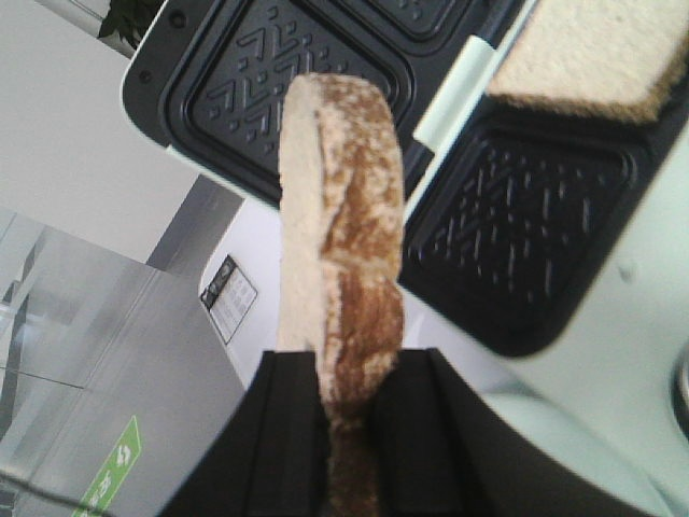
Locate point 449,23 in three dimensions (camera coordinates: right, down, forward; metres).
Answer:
(0.069, -0.143, 0.342)

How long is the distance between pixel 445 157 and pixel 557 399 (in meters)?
0.174

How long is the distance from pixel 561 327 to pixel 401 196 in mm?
166

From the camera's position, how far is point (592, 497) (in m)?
0.071

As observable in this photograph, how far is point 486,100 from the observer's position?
34.0 centimetres

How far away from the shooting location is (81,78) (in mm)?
2343

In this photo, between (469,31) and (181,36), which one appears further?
(469,31)

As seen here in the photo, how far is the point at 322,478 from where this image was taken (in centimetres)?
9.8

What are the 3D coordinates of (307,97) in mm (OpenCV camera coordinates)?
(-7, -32, 116)

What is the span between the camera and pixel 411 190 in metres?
0.359

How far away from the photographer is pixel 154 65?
11.67 inches

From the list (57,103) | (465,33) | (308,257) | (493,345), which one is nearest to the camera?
(308,257)

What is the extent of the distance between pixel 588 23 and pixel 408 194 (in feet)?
0.464

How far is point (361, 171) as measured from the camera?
10.0 centimetres

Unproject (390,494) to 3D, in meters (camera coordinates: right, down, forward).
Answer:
(0.008, 0.039, 0.085)

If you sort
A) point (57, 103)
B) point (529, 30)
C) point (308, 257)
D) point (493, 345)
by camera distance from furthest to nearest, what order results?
1. point (57, 103)
2. point (529, 30)
3. point (493, 345)
4. point (308, 257)

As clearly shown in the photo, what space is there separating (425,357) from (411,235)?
0.780 feet

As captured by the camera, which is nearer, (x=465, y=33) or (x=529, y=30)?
(x=529, y=30)

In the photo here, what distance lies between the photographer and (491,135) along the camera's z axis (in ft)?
1.078

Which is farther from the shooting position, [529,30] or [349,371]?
[529,30]

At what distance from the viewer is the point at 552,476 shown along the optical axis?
76 millimetres

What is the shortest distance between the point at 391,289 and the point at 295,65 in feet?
0.825

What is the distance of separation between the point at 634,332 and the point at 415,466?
16.8 centimetres
